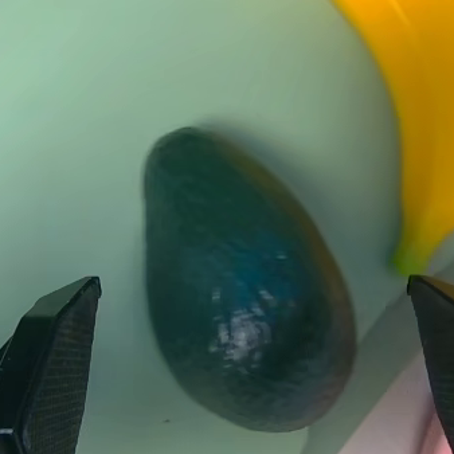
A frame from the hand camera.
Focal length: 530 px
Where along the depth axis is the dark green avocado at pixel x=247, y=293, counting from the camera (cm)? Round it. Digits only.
13
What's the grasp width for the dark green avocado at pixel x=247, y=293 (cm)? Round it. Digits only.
5
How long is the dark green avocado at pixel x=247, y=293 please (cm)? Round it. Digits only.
10
